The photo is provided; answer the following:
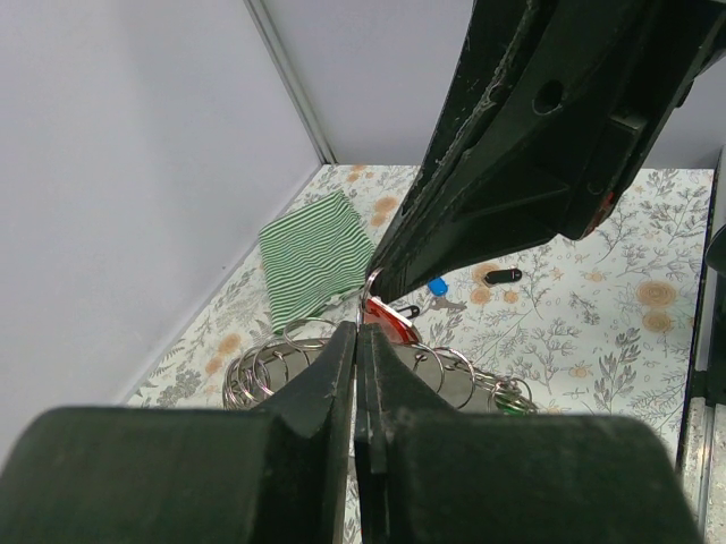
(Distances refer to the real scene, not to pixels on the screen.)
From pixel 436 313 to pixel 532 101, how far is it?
0.483 meters

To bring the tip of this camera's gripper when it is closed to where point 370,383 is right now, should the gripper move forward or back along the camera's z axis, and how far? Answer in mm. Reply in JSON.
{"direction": "back", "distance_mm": 58}

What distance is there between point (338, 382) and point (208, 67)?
807mm

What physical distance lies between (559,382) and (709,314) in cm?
17.5

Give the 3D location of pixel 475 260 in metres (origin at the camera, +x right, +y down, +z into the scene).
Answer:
(0.042, -0.007, 0.167)

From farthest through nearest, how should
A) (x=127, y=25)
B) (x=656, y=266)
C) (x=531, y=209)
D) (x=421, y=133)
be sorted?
(x=421, y=133) → (x=127, y=25) → (x=656, y=266) → (x=531, y=209)

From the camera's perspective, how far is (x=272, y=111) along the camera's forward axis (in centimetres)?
88.3

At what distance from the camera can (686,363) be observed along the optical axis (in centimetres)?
44.4

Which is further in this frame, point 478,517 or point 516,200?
point 516,200

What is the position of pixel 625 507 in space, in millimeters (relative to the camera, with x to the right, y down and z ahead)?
(17, 15, 29)

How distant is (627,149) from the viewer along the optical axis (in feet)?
0.468

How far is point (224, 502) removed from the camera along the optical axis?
0.096ft

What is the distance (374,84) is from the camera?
0.824 m

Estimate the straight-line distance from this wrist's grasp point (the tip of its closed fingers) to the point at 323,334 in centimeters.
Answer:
49.9

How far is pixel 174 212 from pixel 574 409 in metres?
0.660

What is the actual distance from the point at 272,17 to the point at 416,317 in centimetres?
63.1

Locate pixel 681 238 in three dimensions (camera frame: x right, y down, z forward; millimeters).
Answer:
(394, -49, 544)

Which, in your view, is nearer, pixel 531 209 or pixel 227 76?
pixel 531 209

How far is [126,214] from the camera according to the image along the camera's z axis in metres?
0.678

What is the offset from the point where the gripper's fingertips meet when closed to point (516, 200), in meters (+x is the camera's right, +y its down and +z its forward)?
(0.056, -0.046, 0.004)

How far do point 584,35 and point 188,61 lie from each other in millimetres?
756

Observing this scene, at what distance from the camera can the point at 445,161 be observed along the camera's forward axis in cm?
14.1

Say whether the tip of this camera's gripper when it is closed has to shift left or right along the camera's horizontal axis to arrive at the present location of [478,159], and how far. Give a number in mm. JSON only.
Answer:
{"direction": "right", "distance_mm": 38}

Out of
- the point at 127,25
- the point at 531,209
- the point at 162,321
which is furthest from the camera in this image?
the point at 162,321

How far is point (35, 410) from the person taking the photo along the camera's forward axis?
2.025 ft

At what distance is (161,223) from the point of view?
2.387 feet

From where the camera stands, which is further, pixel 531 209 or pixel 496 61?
pixel 531 209
